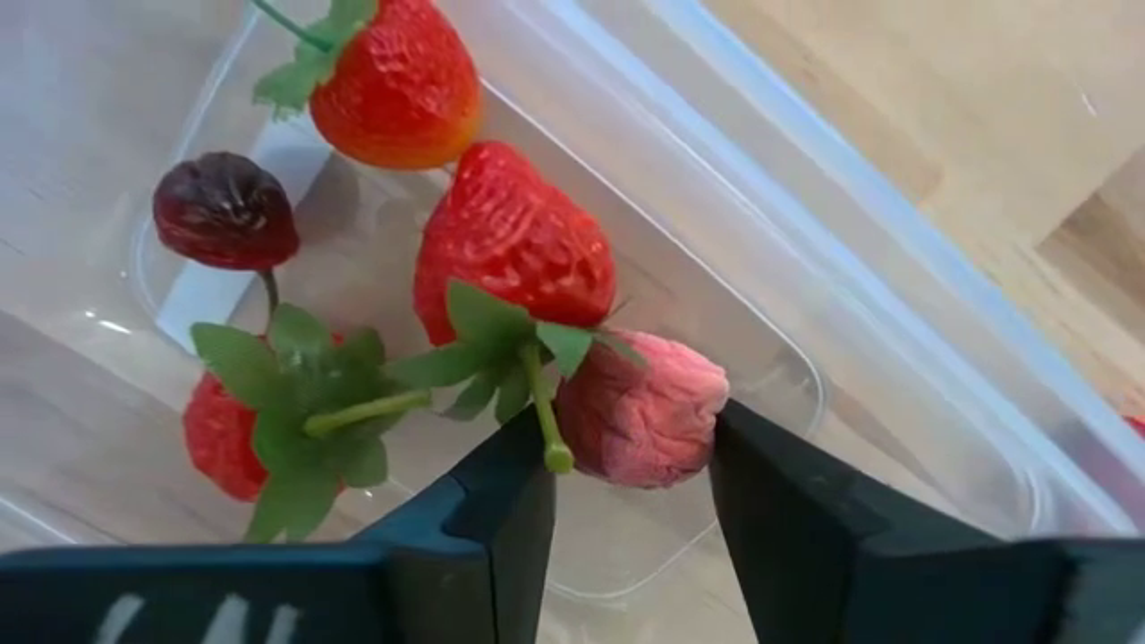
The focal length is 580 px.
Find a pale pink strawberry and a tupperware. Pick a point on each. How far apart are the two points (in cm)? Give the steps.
Pale pink strawberry: pixel (644, 415), depth ~ 9.2 cm
Tupperware: pixel (857, 197), depth ~ 10.4 cm
Offset in the image plane ~ 5.4 cm
Depth offset = 10.4 - 9.2 = 1.2 cm
Straight-line distance = sqrt(offset in the image plane**2 + depth offset**2) = sqrt(5.4**2 + 1.2**2) = 5.5 cm
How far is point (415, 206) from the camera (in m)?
0.106
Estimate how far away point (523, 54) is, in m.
0.098
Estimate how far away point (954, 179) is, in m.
0.103
